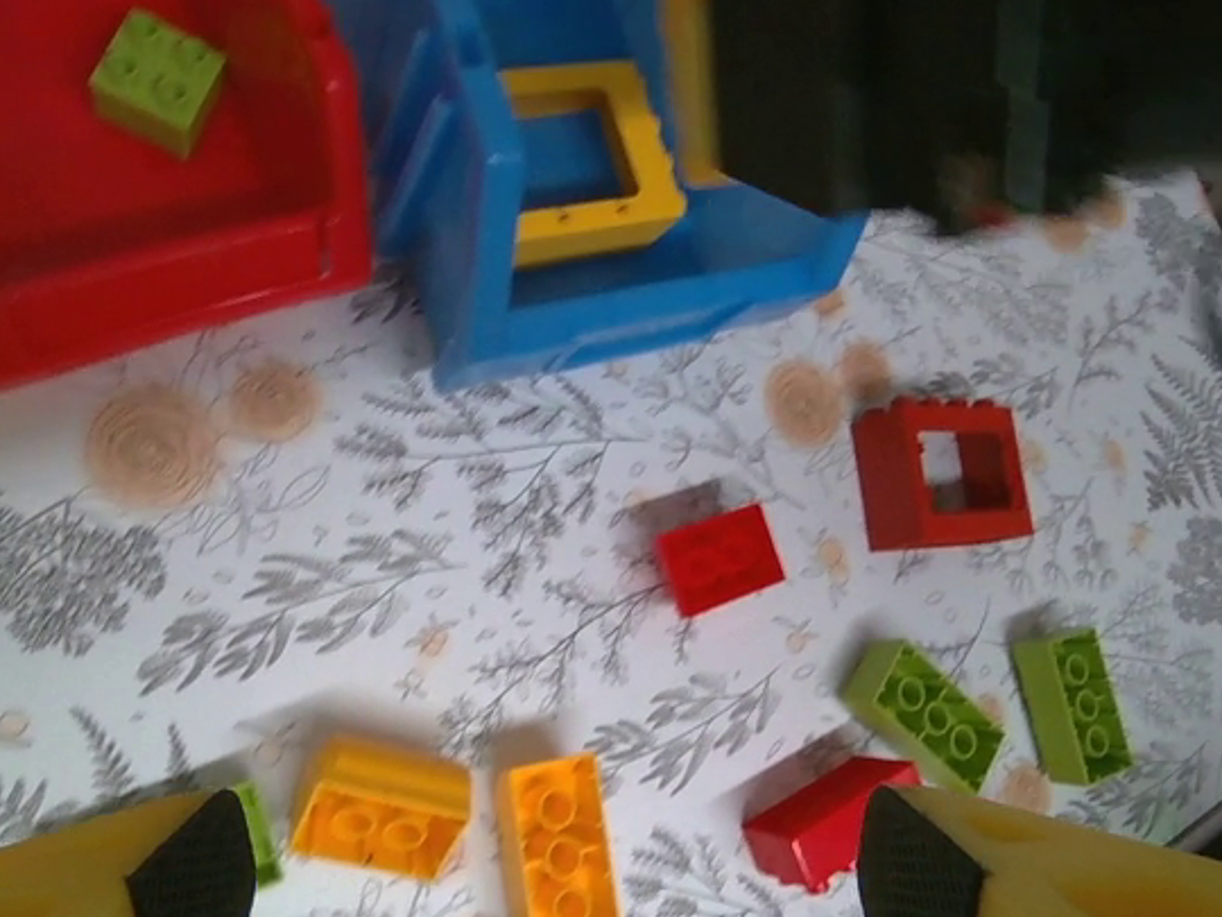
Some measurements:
An arm moving in from the image's left side grabs the first object it reaches horizontally. Which is it, the green brick at (155, 82) or the red frame lego at (904, 519)? the green brick
To drag a selection box from the center of the green brick at (155, 82) to the center of the red frame lego at (904, 519) in top-origin pixel coordinates, would the y displacement be negative or positive? positive
Which direction, left or right as seen by the camera, moves the red frame lego at (904, 519) horizontally farther from the green brick at (155, 82)? right
